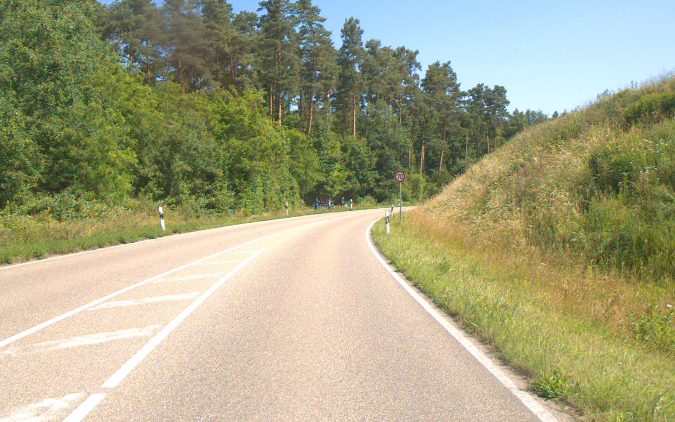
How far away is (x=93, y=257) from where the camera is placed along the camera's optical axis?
17.9 metres

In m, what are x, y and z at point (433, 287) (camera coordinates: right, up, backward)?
(1.56, -1.20, -12.01)

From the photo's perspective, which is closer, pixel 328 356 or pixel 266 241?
pixel 328 356

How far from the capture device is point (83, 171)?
34105 mm

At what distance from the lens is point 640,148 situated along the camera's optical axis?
75.5 ft

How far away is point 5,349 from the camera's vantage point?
7.18 meters

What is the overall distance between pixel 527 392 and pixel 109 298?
22.8 ft

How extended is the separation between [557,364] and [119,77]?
145ft

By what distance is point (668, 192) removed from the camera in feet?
60.3

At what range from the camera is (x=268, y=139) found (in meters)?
55.1

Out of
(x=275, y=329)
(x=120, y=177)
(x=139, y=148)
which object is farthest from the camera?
(x=139, y=148)

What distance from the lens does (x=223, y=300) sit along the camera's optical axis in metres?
10.9

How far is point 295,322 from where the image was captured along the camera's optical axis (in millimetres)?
9067

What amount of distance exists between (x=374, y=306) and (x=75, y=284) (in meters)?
5.38

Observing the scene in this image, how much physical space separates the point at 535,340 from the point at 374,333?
1.93 metres

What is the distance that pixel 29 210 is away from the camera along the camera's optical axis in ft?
95.1

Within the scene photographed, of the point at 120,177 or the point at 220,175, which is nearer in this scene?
the point at 120,177

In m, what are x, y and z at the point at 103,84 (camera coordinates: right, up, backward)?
(-14.96, 7.71, -46.13)

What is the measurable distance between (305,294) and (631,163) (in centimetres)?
1400

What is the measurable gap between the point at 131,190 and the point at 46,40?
1243 centimetres

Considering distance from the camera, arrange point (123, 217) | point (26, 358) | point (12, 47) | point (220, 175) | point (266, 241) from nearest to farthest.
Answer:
point (26, 358)
point (266, 241)
point (12, 47)
point (123, 217)
point (220, 175)

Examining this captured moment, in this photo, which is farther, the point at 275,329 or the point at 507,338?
the point at 275,329

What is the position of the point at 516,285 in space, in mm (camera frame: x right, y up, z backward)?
(3211, -1265, -13199)
